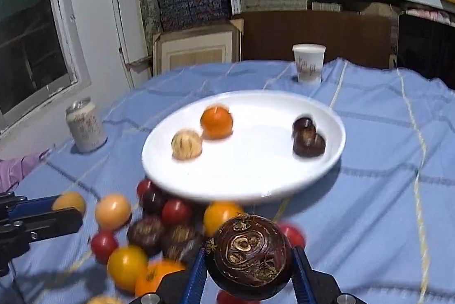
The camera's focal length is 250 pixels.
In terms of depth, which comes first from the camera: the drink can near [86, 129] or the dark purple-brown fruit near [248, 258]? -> The nearer one is the dark purple-brown fruit.
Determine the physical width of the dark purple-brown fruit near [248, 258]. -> About 40 millimetres across.
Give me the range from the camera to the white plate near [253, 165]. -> The depth is 300 millimetres.
